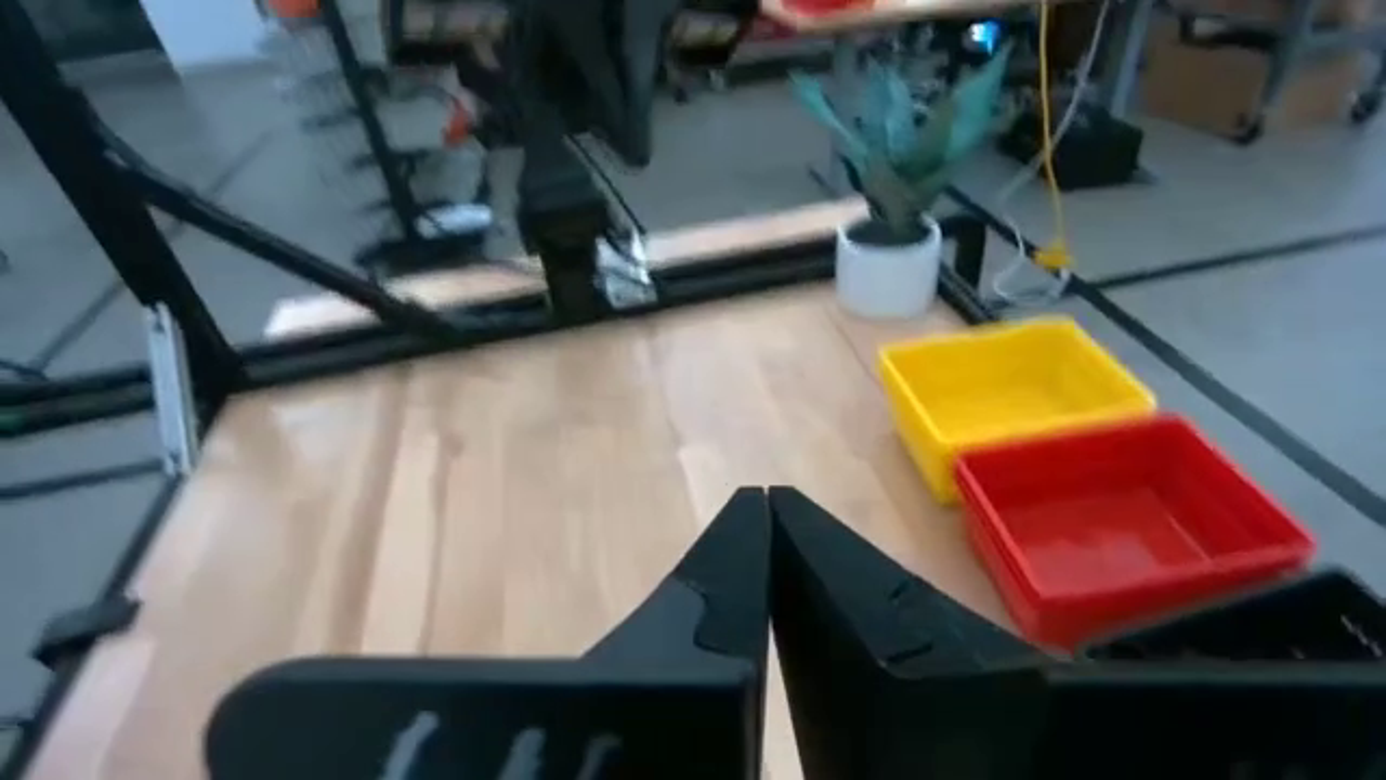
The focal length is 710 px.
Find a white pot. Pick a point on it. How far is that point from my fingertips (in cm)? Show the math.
Where the fingertips would meet: at (763, 515), depth: about 10.9 cm
White pot: at (888, 274), depth: about 65.3 cm
Forward = object depth - fingertip depth = 65.3 - 10.9 = 54.4 cm
Right of the fingertips: about 16.9 cm
Down from the fingertips: about -13.1 cm
Straight-line distance = sqrt(forward^2 + right^2 + down^2) = sqrt(54.4^2 + 16.9^2 + (-13.1)^2) = 58.5 cm
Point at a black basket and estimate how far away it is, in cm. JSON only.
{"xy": [1311, 618], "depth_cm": 36.3}
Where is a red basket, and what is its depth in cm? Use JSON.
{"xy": [1122, 527], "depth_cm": 45.5}
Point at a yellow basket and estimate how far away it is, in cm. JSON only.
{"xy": [992, 382], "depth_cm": 55.1}
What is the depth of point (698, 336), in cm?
69.3
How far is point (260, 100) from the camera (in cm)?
502.8
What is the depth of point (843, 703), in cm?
6.8
